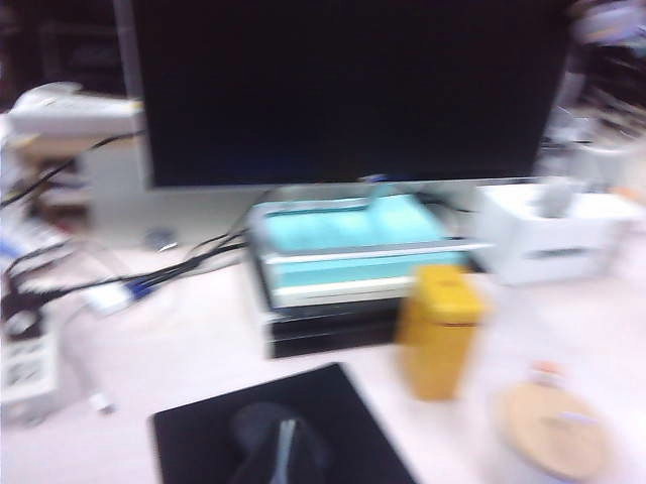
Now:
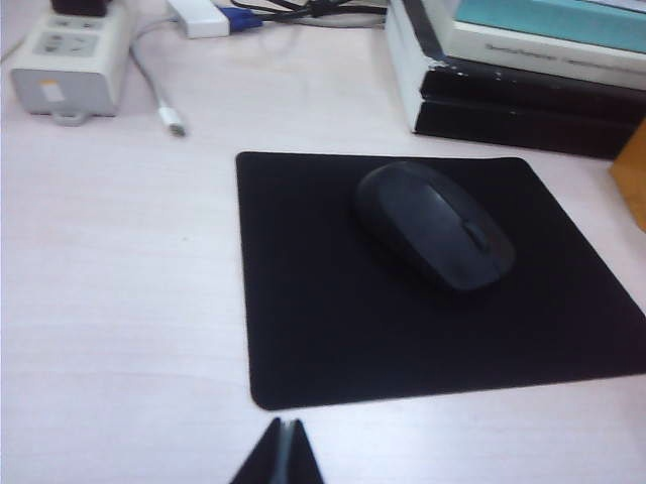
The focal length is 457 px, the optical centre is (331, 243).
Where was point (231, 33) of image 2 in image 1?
[133, 303]
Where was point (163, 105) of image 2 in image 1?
[93, 393]
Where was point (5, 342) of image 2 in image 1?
out of view
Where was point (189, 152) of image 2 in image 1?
[116, 425]
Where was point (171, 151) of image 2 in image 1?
[104, 428]
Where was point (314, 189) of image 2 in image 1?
[203, 431]
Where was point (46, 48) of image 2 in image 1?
[12, 381]
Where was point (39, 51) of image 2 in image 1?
[8, 385]
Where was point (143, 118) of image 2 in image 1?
[80, 406]
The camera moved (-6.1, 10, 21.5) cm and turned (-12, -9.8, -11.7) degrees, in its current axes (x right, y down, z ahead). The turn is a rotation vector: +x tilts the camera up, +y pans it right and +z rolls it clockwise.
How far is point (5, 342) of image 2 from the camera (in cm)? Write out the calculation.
In image 1: out of view, so can't triangulate
Depth ≈ 19.1 cm
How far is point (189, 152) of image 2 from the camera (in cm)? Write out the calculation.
In image 1: (116, 425)
Lens distortion: small
Without the rotation = (116, 425) rotated by (12, 9.8, 11.7) degrees = (193, 280)
Disparity in y = 280 - 152 = 128 px
Pixels from centre = 280 - 243 = 37 px
Depth = (focal length × move down - pixels from centre × move ahead) / disparity = (457 × 10 - 37 × 21.5) / 128 = (4570 - 795.5) / 128 = 3774.5 / 128 = 29.5 cm
